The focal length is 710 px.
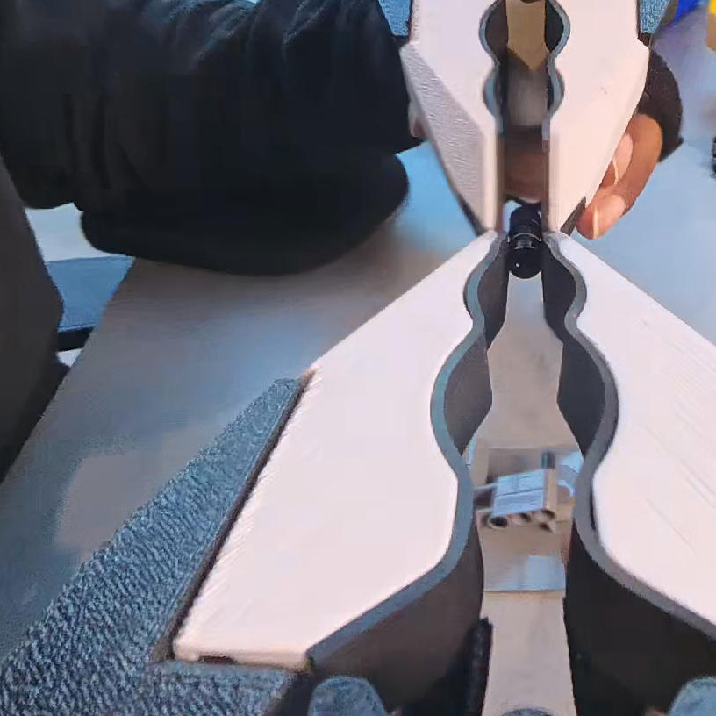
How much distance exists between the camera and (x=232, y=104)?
1.231 feet

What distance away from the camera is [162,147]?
1.308 feet

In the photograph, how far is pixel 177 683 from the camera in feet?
0.224

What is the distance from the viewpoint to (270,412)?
0.096 m

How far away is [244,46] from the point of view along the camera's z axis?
1.201ft

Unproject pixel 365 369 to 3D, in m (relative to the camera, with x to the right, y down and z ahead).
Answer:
(0.002, 0.001, 0.100)

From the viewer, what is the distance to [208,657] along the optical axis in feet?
0.231

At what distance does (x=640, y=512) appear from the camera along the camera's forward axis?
0.237ft

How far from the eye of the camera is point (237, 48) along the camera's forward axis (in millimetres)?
367

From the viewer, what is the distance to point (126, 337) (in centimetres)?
37.4
